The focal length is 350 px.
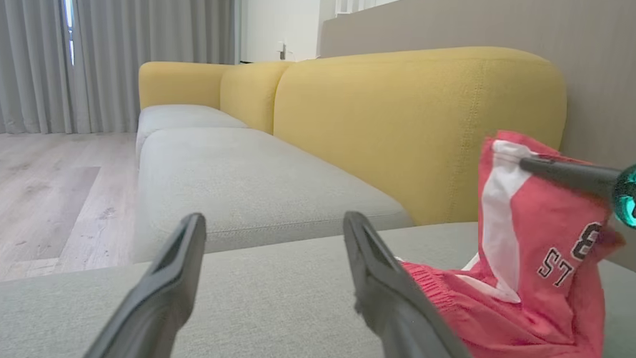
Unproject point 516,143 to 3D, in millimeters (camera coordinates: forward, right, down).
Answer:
(331, 173, -31)

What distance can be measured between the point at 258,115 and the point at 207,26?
210.8 cm

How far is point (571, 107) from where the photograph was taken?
33.44 inches

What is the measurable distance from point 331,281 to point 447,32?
1.049 metres

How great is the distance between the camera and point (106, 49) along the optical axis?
9.959 feet

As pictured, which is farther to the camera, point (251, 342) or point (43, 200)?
point (43, 200)

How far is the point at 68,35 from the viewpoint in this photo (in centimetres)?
287.8

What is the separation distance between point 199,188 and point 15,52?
329.6 centimetres

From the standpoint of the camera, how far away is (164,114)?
76.92 inches

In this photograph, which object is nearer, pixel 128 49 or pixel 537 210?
pixel 537 210

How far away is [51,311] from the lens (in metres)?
0.279

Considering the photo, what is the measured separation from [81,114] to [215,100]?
4.760ft

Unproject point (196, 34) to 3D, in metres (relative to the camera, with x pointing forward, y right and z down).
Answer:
(3.376, -1.194, -1.429)

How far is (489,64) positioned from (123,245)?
3.940 ft

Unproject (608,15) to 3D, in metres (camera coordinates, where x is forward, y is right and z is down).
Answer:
(0.786, 0.597, -0.338)

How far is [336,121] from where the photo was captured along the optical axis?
1.155 m

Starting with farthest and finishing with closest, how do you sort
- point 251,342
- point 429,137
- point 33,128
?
point 33,128
point 429,137
point 251,342

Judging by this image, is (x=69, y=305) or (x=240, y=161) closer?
(x=69, y=305)

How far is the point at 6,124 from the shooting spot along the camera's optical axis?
2.783m

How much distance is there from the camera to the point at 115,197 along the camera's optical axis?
1579 millimetres

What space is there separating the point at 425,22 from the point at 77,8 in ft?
10.185

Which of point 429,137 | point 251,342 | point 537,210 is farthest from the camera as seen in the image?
point 429,137

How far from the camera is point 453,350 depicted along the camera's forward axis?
0.212 ft
